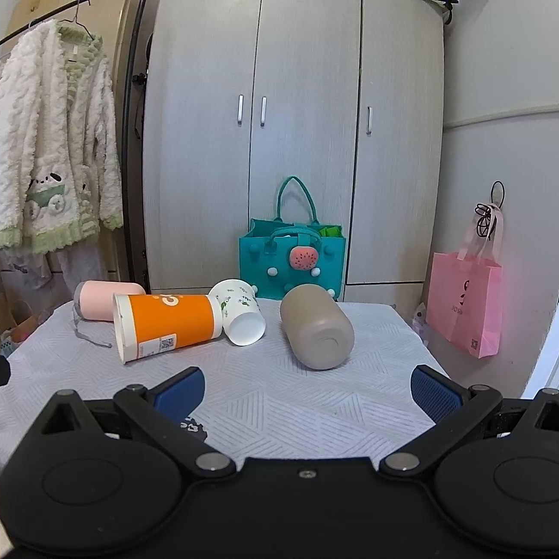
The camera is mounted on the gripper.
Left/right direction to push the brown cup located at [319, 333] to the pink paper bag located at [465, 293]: right.
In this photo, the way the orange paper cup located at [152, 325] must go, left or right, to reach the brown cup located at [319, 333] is right.
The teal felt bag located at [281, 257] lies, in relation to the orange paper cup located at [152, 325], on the right side of it in the image.
